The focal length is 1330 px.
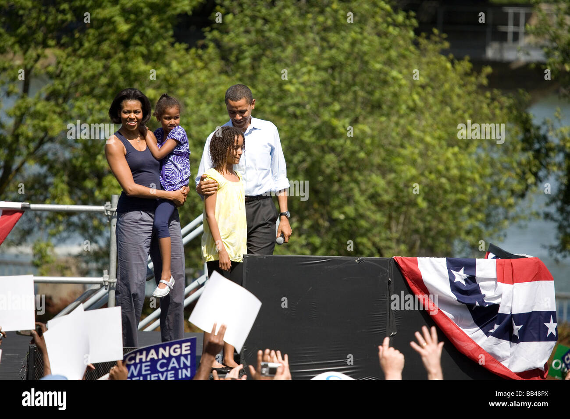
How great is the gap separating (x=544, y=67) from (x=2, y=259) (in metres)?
16.6

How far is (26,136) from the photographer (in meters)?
26.8

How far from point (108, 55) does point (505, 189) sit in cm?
1106

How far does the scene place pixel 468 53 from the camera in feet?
173

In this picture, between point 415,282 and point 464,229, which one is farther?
point 464,229

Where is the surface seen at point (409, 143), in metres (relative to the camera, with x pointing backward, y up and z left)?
(-27.92, 1.38, -2.61)

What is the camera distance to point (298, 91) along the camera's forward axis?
27.2 meters

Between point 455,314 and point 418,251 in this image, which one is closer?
point 455,314

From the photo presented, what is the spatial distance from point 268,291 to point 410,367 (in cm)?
122

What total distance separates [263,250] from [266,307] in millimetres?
943

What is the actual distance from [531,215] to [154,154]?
2497 centimetres

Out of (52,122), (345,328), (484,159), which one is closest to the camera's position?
(345,328)

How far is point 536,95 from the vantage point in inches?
1811

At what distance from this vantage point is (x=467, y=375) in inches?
394

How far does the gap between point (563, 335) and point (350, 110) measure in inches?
252

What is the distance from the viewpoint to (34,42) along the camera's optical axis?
27.5 metres

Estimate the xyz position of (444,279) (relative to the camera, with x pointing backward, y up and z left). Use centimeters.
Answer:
(-1020, -54, -122)

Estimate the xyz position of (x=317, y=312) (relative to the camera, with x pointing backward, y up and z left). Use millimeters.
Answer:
(-9672, -747, -234)

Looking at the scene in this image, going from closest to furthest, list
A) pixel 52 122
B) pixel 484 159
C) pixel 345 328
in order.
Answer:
pixel 345 328
pixel 52 122
pixel 484 159

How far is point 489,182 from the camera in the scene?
33.0m

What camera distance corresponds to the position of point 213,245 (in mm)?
9977

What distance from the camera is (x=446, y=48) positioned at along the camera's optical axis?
170ft
